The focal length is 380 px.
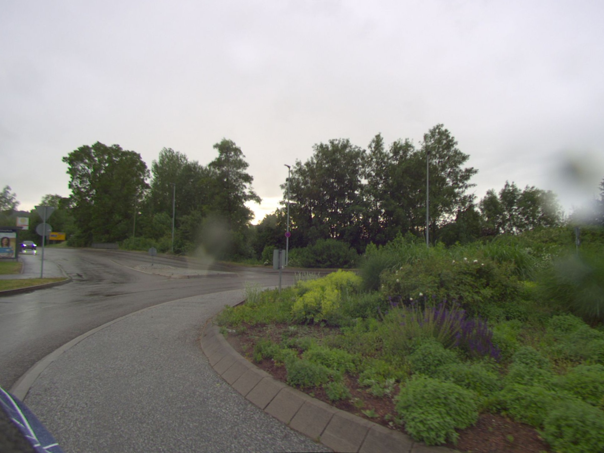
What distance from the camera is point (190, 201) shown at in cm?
7116

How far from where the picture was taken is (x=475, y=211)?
30722mm

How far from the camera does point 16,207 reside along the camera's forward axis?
141ft

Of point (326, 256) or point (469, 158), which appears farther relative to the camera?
point (469, 158)

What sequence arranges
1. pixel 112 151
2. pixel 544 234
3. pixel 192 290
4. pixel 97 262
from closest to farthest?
pixel 192 290, pixel 544 234, pixel 97 262, pixel 112 151

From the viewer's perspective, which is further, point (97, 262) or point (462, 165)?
point (97, 262)

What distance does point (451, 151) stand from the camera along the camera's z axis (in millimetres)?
31680

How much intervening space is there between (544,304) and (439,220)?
25.7 meters

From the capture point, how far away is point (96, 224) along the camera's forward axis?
2831 inches

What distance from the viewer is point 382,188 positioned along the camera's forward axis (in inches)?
1433

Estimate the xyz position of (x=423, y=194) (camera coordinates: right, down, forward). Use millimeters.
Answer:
(10369, -2680, 31583)

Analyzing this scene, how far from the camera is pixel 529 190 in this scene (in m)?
41.2

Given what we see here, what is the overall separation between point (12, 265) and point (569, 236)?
4176cm

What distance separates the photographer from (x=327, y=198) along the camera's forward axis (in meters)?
31.8

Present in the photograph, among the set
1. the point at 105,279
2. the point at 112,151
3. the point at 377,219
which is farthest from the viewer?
the point at 112,151

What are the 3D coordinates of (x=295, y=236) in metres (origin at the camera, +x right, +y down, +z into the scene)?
(-0.57, 1.01, 37.28)

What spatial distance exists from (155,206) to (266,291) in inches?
2642

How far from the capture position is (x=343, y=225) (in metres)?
31.5

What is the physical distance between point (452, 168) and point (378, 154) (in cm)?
710

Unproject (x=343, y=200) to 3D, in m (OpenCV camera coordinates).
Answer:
(3.57, -2.15, 31.95)

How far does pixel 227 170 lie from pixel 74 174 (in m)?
46.7

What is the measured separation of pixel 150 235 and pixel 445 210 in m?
41.9

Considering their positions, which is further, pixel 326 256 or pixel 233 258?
pixel 233 258
